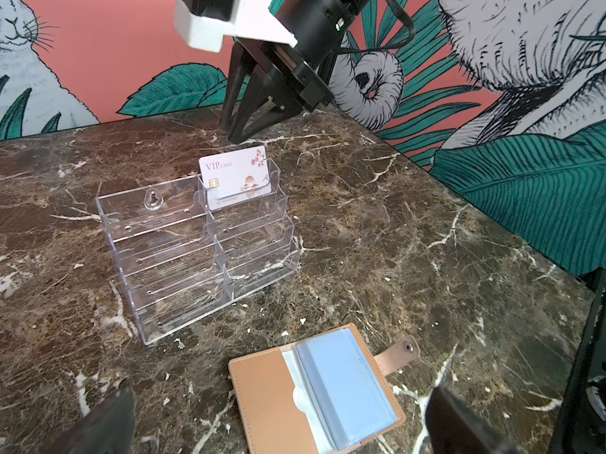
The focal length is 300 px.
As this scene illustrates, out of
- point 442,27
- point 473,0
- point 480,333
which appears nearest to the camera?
point 480,333

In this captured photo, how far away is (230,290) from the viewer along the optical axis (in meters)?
0.347

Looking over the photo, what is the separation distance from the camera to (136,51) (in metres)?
0.496

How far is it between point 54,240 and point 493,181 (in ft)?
2.575

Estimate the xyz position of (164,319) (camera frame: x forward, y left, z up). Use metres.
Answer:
(0.303, 0.149, -0.092)

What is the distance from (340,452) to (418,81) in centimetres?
70.4

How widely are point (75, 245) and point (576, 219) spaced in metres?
0.825

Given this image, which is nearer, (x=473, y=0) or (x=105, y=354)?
(x=105, y=354)

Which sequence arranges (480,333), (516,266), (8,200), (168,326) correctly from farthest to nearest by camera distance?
1. (516,266)
2. (480,333)
3. (8,200)
4. (168,326)

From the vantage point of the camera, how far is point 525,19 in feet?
1.848

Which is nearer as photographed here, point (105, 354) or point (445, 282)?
point (105, 354)

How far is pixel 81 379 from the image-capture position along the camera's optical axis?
24.8cm

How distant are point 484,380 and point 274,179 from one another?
1.110 ft

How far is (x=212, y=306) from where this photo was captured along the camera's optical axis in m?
0.331

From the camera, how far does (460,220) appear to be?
1.942ft

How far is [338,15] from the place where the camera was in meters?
0.261

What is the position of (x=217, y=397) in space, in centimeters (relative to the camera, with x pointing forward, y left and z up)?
(27.3, 8.3, -15.1)

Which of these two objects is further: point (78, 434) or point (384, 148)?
point (384, 148)

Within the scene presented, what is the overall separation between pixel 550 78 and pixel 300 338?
0.606 meters

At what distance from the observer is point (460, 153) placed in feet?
2.313

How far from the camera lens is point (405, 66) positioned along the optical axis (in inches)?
28.41

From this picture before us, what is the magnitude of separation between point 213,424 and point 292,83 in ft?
0.976

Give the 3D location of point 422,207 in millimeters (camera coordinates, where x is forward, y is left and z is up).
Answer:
(585, -220, 34)
